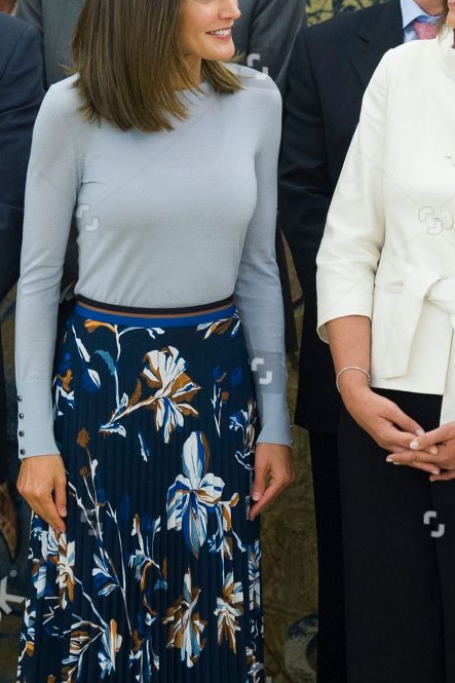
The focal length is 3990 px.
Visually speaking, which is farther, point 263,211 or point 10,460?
point 10,460

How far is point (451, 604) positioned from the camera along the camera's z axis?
6717mm

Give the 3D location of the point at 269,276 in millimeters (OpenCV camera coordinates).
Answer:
(79, -122, 7505)

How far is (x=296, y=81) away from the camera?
795cm

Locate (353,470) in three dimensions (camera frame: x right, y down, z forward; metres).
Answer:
(0.22, 0.22, 6.92)

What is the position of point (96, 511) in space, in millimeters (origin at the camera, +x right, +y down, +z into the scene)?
(-235, 304, 7129)

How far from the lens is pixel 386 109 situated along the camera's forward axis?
22.9 feet

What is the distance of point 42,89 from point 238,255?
2.60 ft

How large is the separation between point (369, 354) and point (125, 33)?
0.73 meters

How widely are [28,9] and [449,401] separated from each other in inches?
85.7

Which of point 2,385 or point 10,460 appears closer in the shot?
point 2,385

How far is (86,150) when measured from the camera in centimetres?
719

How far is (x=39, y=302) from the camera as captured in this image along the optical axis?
7246 millimetres

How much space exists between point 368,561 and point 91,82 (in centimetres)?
100

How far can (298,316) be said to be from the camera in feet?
32.8

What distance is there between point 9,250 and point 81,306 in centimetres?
39

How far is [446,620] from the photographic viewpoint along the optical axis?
22.2 ft

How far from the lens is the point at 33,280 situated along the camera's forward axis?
7242 millimetres

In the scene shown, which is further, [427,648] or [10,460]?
[10,460]

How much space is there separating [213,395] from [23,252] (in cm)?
44

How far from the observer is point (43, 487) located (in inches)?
281
